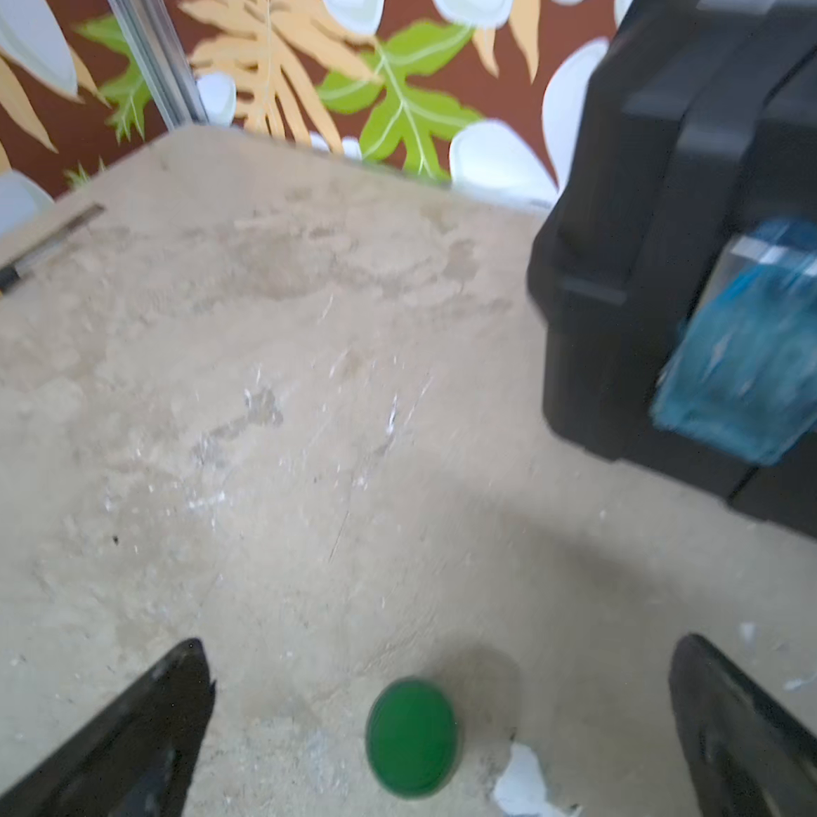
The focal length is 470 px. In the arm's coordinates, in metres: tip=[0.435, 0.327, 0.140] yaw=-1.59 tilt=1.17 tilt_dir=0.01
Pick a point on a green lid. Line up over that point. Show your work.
Green lid: at (410, 727)
Going straight down, the gripper lands at: (457, 730)
Error right in the image ≈ -0.016 m
Error up in the image ≈ 0.001 m
Image right, in the arm's axes = (cos(yaw), sin(yaw)) = (cos(-1.59), sin(-1.59)) = (-0.019, -1.000)
Image up, in the arm's axes = (-sin(yaw), cos(yaw)) = (1.000, -0.019)
Move = error right × image right + error up × image up = -0.016 × (-0.019, -1.000) + 0.001 × (1.000, -0.019) = (0.001, 0.016) m
Goal = tip + move = (0.435, 0.327) + (0.001, 0.016) = (0.436, 0.343) m
Distance to move = √(0.001² + 0.016²) = 0.016 m
Lined up before the move (within 0.02 m)? 0.016 < 0.02, so yes
